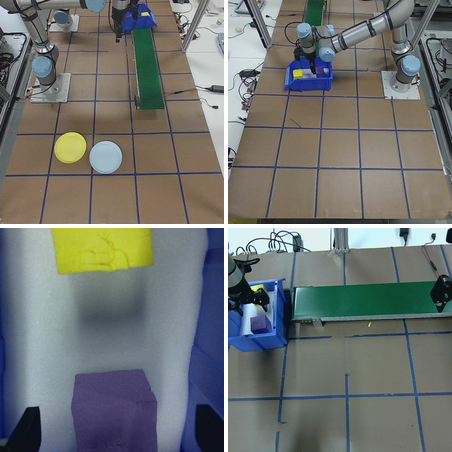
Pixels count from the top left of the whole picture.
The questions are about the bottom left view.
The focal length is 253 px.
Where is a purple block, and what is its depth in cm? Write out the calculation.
Location: (115, 409)
Edges: (71, 411), (156, 410)
Size in the image = √((156 - 71)² + (411 - 410)²) = 85 px
Real size ≈ 6.2 cm
Distance = focal length · real size / size in the image = 253 · 6.2 / 85 = 18.5 cm
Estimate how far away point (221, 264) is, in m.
0.184
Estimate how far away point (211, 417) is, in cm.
12.4
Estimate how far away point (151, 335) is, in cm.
22.4
